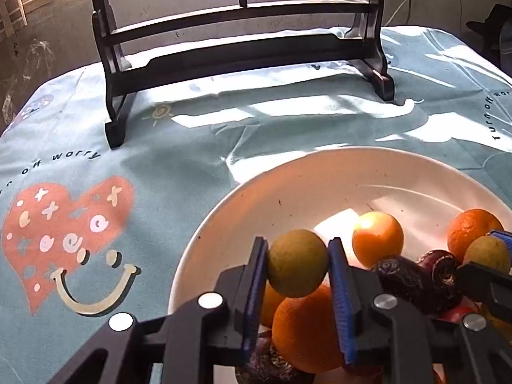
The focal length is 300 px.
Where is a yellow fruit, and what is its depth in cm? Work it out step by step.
Pixel: (297, 263)
Edges: (298, 229), (298, 297)
Span in the image = 297 - 229 = 68 px
Real span: about 2.6 cm
Depth = focal length * real span / span in the image = 300 * 2.6 / 68 = 11.5 cm
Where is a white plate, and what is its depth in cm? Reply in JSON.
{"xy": [319, 191], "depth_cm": 23.3}
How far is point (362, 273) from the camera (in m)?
0.10
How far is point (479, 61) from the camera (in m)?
0.45
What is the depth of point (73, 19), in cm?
67.0
